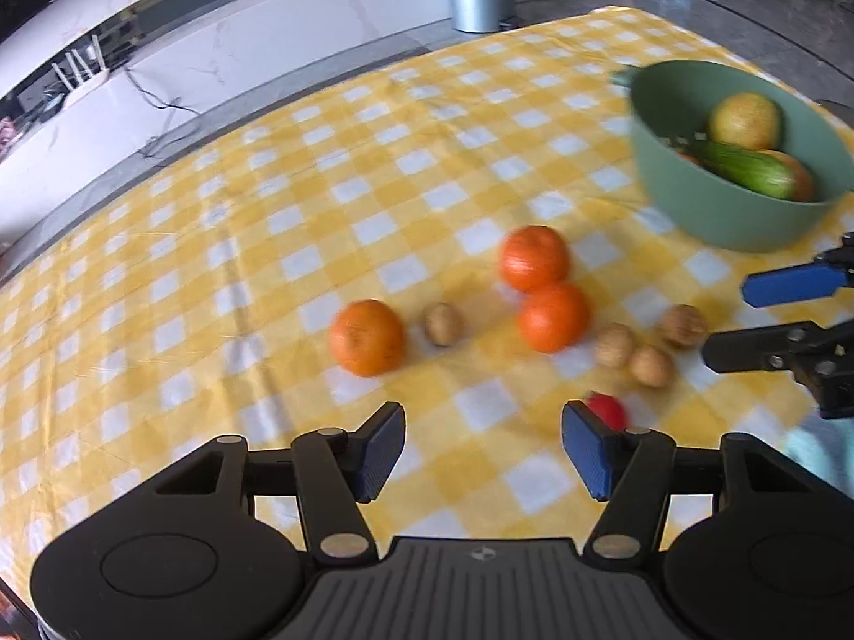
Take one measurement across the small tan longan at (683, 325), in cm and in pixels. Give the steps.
True span ≈ 2.7 cm
Endpoints: (676, 347), (690, 305)
Span in the image = √((690 - 676)² + (347 - 305)²) = 44 px
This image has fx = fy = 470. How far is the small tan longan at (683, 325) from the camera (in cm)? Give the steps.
Distance = focal length · true span / span in the image = 470 · 2.7 / 44 = 28.8 cm
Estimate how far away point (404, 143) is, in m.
0.417
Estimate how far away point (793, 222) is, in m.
0.253
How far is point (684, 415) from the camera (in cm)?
25.0
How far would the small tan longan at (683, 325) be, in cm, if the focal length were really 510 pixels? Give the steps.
Distance = focal length · true span / span in the image = 510 · 2.7 / 44 = 31.3 cm
